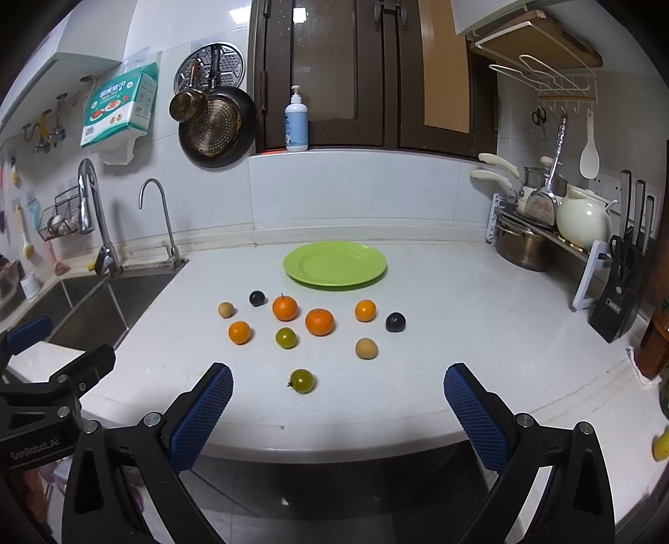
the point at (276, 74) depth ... 514 mm
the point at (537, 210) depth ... 490 mm
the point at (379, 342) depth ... 354 mm
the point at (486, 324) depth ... 380 mm
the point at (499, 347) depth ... 329 mm
